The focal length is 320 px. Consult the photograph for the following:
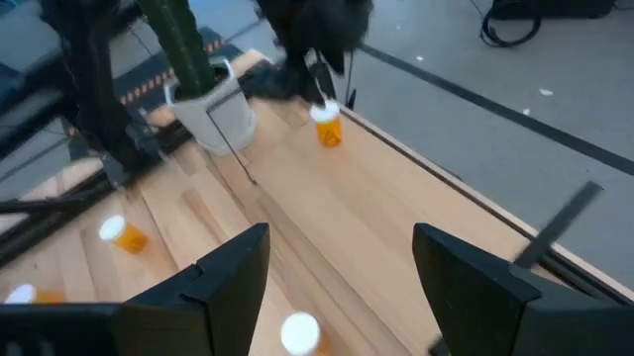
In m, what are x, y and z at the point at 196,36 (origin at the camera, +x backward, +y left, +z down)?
(-0.522, 0.190, -0.234)

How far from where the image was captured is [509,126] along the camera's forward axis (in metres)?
1.57

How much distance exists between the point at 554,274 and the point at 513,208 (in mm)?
1088

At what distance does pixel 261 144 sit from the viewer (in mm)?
655

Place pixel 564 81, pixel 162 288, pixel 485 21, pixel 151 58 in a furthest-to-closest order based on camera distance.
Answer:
pixel 151 58
pixel 485 21
pixel 564 81
pixel 162 288

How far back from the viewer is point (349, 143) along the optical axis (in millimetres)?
541

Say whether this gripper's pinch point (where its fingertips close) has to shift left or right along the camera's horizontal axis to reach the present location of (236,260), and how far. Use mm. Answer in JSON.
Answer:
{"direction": "left", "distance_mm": 29}

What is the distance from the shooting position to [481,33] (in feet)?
6.63

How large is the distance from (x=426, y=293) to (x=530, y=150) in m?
1.68

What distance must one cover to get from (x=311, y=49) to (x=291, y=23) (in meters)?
0.05

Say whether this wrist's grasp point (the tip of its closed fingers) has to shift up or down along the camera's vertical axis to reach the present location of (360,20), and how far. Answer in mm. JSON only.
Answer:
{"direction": "up", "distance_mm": 190}

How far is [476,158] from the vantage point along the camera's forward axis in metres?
1.51

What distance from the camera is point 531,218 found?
1.29 meters

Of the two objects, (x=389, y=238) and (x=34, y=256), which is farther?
(x=34, y=256)

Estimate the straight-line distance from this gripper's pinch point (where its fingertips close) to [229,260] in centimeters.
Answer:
4.5

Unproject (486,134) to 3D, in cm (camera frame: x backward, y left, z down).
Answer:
(-157.4, -84.7, -22.0)

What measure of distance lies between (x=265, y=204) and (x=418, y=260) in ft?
1.56

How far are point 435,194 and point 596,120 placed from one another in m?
1.56

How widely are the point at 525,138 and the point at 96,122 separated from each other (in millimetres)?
1672

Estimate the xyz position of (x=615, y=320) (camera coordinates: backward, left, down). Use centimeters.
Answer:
(-4.3, -4.0, 1.9)

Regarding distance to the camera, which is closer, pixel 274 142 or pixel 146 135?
pixel 274 142

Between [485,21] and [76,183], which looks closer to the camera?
[76,183]

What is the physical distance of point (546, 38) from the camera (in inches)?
73.17

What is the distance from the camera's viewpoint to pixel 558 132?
1.49 m

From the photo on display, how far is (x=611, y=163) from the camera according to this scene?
133.9cm

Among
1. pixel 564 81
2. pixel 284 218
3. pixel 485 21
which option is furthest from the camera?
pixel 485 21

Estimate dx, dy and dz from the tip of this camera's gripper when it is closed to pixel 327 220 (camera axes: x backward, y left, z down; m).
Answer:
(-0.358, -0.009, 0.039)
